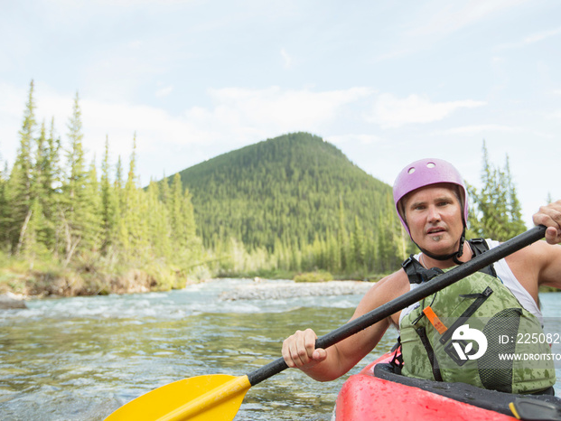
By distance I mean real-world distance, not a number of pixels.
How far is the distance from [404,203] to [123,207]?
4879 centimetres

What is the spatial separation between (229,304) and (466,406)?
17811mm

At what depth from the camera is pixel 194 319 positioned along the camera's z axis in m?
12.7

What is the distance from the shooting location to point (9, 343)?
8.06 meters

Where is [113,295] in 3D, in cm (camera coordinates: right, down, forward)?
(-1090, 559, 2631)

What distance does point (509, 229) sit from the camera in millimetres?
36506

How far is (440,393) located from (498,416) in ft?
1.11

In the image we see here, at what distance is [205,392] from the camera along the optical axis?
317 cm

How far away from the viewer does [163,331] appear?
10033 millimetres

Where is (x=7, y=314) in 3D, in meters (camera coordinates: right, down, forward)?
(-8.94, 3.42, 13.30)

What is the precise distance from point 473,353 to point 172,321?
37.1 feet

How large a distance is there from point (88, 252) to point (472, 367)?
122 feet

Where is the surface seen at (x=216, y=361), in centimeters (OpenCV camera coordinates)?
(-99, 235, 620)

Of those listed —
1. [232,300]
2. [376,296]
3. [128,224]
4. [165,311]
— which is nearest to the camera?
[376,296]

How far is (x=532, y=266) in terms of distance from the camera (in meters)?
2.36

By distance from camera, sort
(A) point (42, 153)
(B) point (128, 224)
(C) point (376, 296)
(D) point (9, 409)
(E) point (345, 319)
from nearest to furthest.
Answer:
(C) point (376, 296), (D) point (9, 409), (E) point (345, 319), (A) point (42, 153), (B) point (128, 224)

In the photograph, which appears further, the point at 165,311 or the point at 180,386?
the point at 165,311

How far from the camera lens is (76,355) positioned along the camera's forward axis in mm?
6899

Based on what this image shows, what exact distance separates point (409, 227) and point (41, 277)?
27.6 meters

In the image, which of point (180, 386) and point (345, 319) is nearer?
point (180, 386)

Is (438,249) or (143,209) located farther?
(143,209)

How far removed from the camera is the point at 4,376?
5.38 meters

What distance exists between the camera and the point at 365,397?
2094 millimetres
